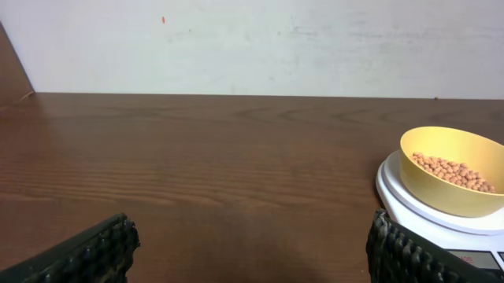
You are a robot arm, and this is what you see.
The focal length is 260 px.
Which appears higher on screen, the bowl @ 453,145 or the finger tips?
the bowl @ 453,145
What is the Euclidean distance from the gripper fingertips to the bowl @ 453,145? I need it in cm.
33
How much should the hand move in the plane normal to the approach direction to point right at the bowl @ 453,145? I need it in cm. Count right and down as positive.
(25, 7)
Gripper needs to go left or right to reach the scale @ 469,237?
right
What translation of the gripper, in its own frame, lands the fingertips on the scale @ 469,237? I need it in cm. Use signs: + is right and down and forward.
(22, 13, 12)
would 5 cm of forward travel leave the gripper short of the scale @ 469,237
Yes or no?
yes
